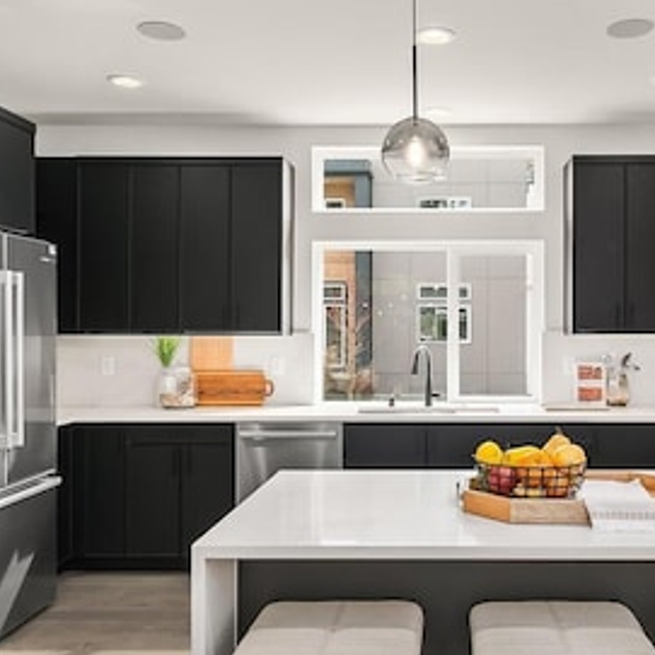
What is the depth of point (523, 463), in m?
2.389
